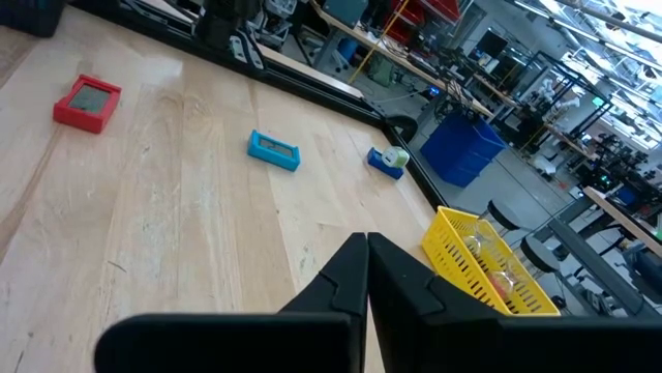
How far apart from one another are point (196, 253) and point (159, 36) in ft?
1.205

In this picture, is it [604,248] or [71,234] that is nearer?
[71,234]

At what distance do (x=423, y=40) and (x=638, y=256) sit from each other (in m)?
2.078

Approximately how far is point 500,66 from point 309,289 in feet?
17.509

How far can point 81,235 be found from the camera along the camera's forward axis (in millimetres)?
220

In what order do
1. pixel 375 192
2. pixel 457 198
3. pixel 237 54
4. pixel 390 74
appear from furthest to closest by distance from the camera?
pixel 390 74, pixel 457 198, pixel 237 54, pixel 375 192

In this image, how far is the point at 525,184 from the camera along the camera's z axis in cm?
463.8

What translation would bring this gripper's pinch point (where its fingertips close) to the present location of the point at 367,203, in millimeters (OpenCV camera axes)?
(37, 5, 345)

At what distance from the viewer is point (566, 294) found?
2.569 m

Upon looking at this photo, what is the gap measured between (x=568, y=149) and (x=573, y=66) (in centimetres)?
107.7

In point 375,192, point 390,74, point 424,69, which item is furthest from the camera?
point 390,74

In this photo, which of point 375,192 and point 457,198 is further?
point 457,198

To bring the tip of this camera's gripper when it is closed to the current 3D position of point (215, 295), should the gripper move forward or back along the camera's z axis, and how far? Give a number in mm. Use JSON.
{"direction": "forward", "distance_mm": 132}

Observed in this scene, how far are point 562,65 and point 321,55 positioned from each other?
371.8 cm

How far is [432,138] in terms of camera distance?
3.198 meters

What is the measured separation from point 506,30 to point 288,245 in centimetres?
524.3

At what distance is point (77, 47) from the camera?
14.39 inches

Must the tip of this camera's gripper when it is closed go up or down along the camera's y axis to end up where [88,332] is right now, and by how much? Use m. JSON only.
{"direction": "down", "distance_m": 0.062}

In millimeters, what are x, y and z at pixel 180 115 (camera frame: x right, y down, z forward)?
(-171, -80, 374)

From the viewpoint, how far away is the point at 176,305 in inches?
8.68

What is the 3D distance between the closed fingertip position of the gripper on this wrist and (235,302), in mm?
172

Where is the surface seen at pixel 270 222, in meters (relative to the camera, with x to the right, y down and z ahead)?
(-0.061, 0.035, 0.327)

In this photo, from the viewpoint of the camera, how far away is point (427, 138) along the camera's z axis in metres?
3.503

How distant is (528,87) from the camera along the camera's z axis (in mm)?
4570

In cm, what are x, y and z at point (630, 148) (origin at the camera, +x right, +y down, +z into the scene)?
(362.8, -45.9, 403.4)

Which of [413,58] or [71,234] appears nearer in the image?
[71,234]

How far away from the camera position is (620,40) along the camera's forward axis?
13.391 feet
